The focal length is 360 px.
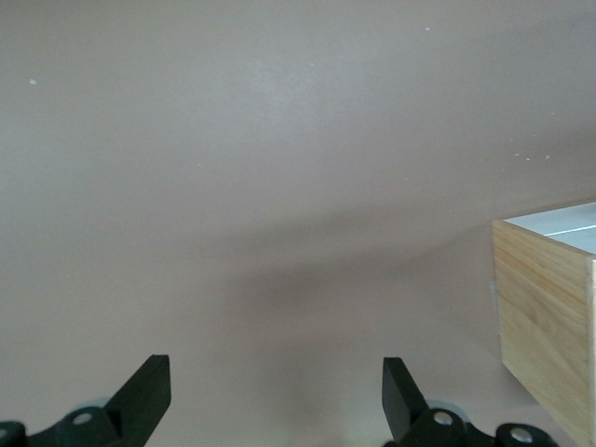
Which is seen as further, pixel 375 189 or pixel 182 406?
pixel 182 406

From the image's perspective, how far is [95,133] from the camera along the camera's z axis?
54.4 centimetres

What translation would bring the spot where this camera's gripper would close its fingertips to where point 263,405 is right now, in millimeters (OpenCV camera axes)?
(-58, 258, 482)

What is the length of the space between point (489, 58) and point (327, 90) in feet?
0.780

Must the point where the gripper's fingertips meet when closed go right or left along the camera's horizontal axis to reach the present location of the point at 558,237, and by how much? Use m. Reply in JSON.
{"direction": "right", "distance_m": 0.330}

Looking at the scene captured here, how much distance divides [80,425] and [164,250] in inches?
20.05

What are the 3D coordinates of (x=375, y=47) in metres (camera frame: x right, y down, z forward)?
(0.108, -0.258, 0.516)

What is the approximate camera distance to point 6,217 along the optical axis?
0.572 metres

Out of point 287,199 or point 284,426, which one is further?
point 284,426

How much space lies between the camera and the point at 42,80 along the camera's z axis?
1.733ft

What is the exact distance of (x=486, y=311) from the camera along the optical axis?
0.603 m

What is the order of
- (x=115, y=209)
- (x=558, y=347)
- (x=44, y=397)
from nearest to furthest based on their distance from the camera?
(x=558, y=347) → (x=115, y=209) → (x=44, y=397)

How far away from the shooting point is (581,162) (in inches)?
21.81

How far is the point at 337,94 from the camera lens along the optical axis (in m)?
0.531

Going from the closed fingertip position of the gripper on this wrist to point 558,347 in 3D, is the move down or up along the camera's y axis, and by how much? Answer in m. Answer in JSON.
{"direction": "down", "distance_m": 0.086}

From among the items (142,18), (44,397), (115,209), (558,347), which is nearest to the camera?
(558,347)

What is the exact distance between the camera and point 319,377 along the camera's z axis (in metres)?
0.633

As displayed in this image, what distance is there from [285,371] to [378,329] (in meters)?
0.178

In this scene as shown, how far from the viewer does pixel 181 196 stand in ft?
1.860

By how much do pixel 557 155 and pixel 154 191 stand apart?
0.628 meters

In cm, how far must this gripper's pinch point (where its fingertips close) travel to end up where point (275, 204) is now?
41.8

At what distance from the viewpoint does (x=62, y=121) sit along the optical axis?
1.774 feet

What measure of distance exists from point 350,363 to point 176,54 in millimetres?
567

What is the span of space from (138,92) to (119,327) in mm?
385

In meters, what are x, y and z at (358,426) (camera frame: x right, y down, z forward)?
(0.104, 0.362, 0.655)

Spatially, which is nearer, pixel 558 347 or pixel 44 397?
pixel 558 347

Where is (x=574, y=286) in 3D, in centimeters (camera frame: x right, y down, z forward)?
(30.3, 6.5, 39.7)
